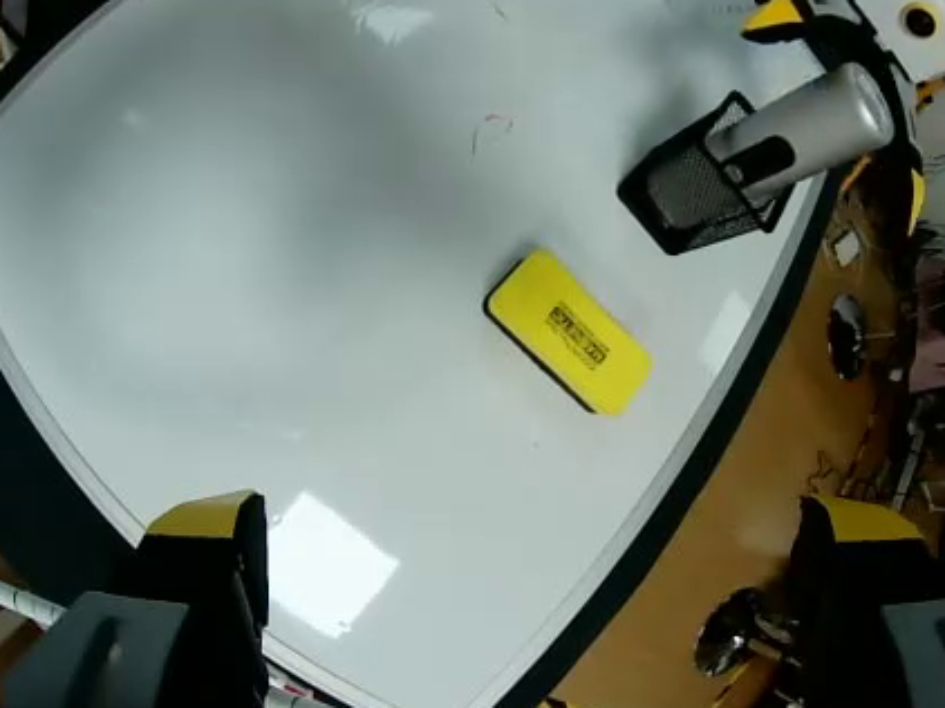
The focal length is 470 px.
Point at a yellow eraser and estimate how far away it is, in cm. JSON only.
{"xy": [545, 310], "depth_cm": 27.9}
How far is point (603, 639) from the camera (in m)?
1.104
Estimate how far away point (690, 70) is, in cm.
40.8
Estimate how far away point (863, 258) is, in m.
1.889
